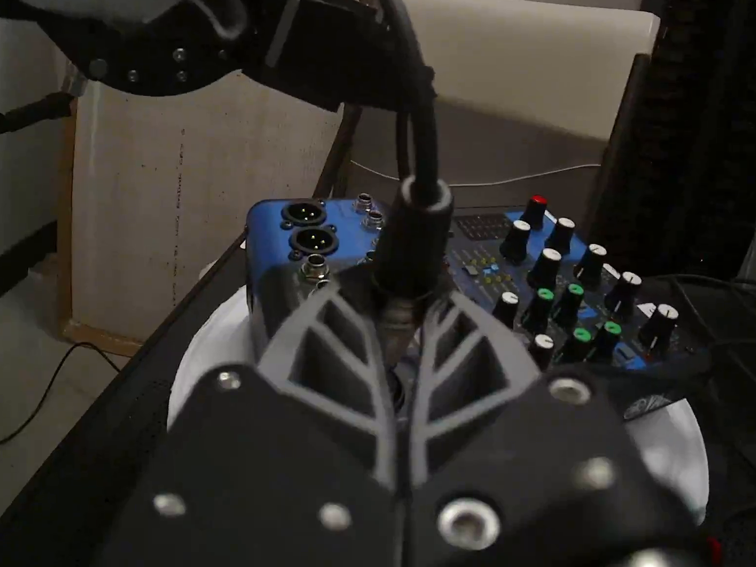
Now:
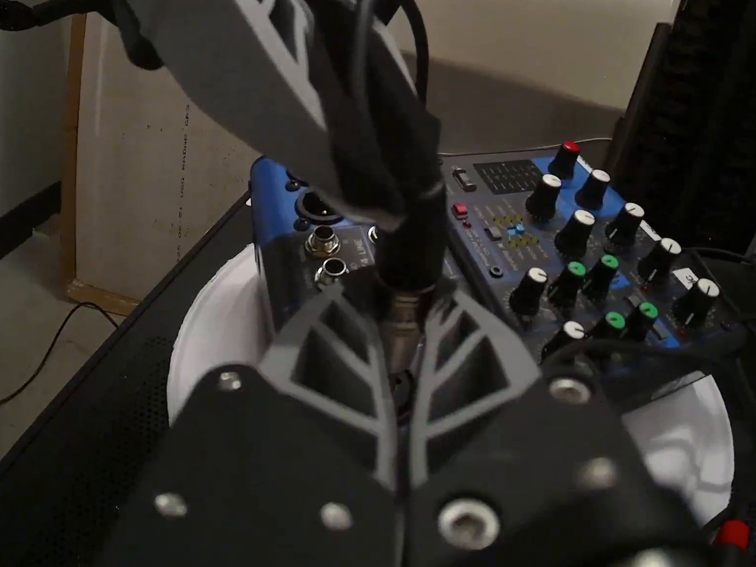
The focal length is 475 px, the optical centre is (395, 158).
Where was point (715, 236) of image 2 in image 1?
[707, 256]
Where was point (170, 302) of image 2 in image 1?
[170, 344]
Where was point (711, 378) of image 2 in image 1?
[685, 401]
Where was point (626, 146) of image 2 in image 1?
[611, 174]
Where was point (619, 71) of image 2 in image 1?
[600, 102]
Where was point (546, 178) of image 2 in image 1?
[518, 225]
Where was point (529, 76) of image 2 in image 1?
[514, 109]
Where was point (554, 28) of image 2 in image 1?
[536, 62]
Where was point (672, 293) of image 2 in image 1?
[637, 322]
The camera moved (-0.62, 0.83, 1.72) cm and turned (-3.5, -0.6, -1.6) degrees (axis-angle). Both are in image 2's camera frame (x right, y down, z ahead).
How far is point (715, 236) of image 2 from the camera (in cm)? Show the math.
Match in image 1: (707, 256)
Lens distortion: too large to triangulate
Depth ≈ 103.3 cm
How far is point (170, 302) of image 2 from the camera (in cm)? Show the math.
Match in image 1: (170, 344)
Lens distortion: too large to triangulate
Depth ≈ 22.5 cm
